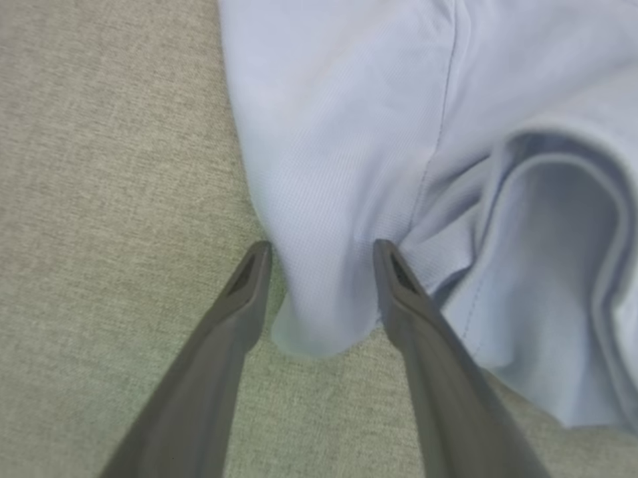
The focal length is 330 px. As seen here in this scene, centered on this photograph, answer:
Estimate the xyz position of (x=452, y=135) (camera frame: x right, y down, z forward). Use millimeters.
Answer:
(54, -42, 129)

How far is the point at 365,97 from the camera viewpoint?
123 millimetres

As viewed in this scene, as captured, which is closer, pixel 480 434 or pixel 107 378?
pixel 480 434

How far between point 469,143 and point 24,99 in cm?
17.3

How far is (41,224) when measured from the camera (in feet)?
0.366

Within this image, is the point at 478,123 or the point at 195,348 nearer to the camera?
the point at 195,348

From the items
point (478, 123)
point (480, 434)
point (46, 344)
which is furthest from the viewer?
point (478, 123)

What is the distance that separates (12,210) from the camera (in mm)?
110

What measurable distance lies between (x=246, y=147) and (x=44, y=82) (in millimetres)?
86

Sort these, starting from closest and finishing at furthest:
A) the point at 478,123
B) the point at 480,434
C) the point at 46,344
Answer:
the point at 480,434, the point at 46,344, the point at 478,123

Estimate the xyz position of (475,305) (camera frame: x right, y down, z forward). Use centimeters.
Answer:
(5.4, 2.3, 11.3)

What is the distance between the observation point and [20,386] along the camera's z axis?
108 mm

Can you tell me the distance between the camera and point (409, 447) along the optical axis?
124 mm

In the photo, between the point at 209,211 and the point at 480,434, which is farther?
the point at 209,211

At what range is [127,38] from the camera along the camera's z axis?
4.91 inches

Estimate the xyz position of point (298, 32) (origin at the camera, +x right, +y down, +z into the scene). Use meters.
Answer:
(-0.009, -0.084, 0.127)

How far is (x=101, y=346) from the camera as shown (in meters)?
0.112

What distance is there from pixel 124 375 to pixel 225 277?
0.161ft

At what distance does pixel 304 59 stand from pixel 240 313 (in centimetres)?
10.0

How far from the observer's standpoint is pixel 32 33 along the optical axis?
0.119 m

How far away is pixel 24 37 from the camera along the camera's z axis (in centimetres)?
11.9

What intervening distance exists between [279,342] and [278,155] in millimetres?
69

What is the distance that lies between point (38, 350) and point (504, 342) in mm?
166
